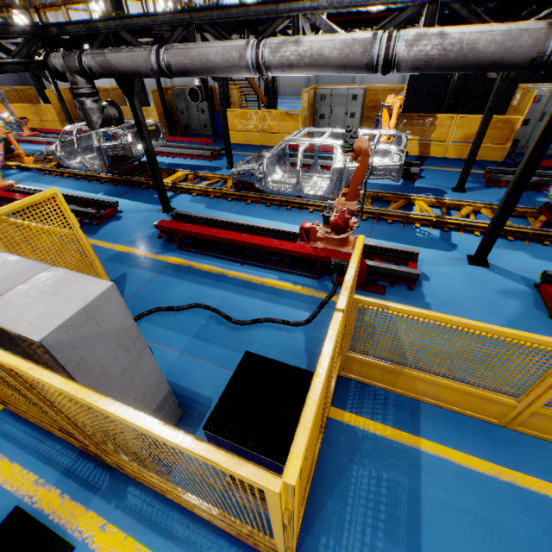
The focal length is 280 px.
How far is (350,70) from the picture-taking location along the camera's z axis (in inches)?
166

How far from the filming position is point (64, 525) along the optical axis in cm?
273

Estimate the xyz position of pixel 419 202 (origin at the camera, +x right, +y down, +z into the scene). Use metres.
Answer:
(3.98, -2.04, 7.64)

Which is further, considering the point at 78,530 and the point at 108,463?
the point at 108,463

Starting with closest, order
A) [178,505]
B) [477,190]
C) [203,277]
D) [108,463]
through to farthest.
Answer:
[178,505], [108,463], [203,277], [477,190]

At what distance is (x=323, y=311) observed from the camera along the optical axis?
482 centimetres

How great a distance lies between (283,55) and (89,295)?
4.54 metres

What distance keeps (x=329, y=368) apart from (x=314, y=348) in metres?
2.21

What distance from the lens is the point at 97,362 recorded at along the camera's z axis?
2.18 m

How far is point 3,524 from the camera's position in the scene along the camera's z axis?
2.73m

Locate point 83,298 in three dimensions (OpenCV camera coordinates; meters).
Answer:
(-1.42, 0.17, 2.03)

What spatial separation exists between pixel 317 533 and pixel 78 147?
12114mm

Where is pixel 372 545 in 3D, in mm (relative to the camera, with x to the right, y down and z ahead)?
(886, 2483, 2543)

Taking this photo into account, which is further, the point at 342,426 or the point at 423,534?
the point at 342,426

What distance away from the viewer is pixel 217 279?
221 inches

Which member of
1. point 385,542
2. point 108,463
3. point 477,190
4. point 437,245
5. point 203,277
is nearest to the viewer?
point 385,542

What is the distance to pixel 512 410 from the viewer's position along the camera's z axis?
3.07 meters

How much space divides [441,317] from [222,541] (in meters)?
2.98

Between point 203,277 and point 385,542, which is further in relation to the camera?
point 203,277

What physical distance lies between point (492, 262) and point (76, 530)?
25.1 ft

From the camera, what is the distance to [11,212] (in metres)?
3.31

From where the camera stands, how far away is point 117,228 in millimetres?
7465

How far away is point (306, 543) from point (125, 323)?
2623 mm
